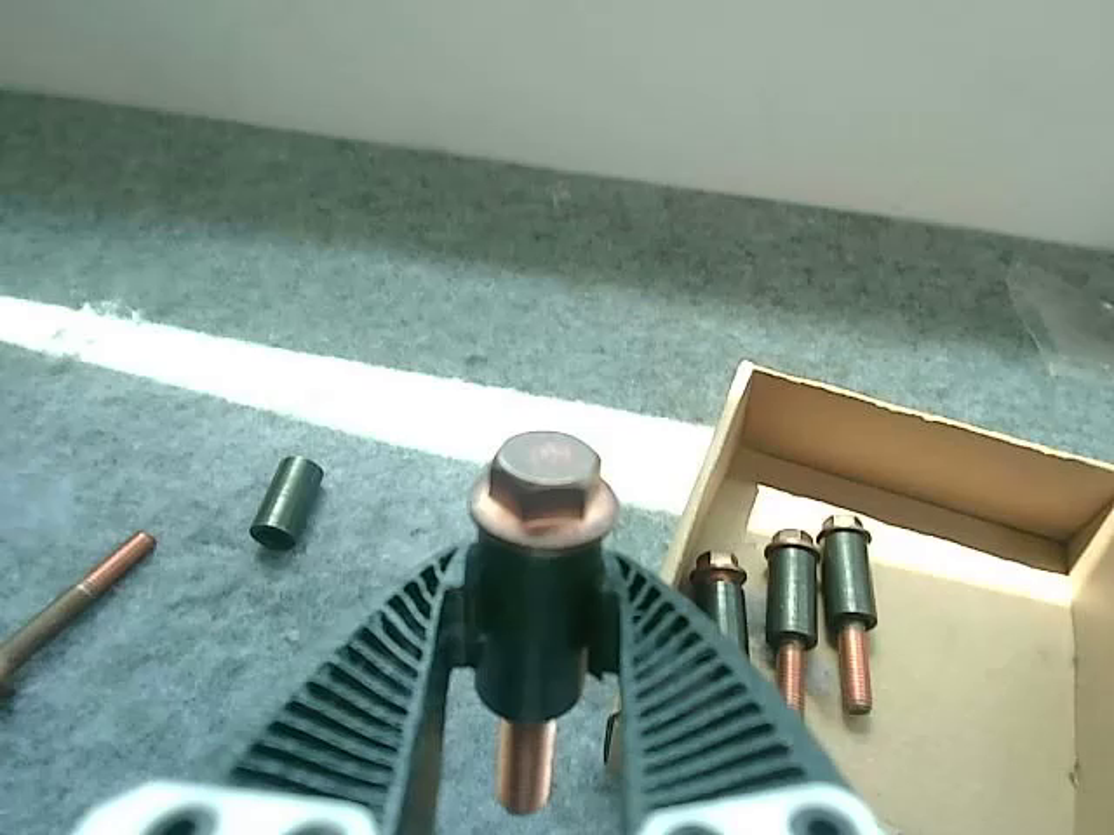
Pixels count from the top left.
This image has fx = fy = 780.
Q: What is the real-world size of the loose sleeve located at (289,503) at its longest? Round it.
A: Approximately 0.04 meters.
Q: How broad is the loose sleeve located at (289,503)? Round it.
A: Approximately 0.02 meters.
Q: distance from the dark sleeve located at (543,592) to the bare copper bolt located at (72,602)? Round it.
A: Approximately 0.25 meters.
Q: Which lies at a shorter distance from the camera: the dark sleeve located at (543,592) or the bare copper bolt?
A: The dark sleeve.
